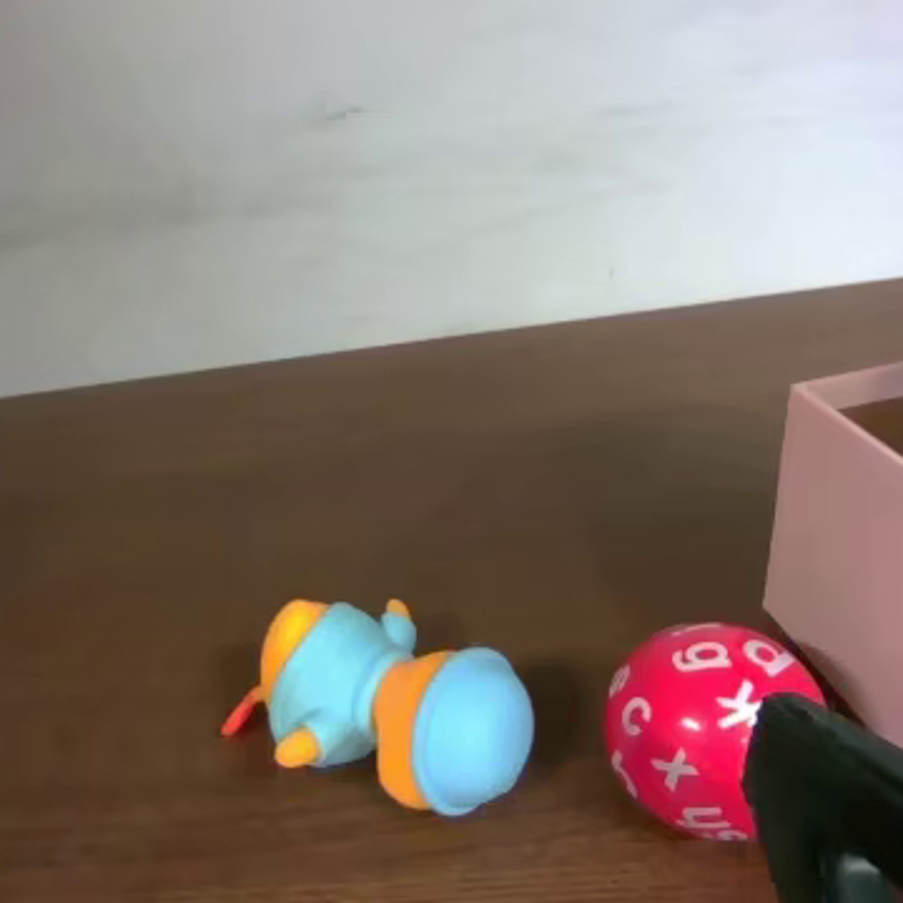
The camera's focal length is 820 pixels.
If something is placed just right of the blue-and-orange duck toy seen at (435, 711) in the picture, is it on the side of the blue-and-orange duck toy seen at (435, 711) that faces the red ball seen at (693, 686)? yes
Sweeping your eyes across the image from right to left, which do you reach first, the red ball seen at (693, 686) or the blue-and-orange duck toy seen at (435, 711)? the red ball
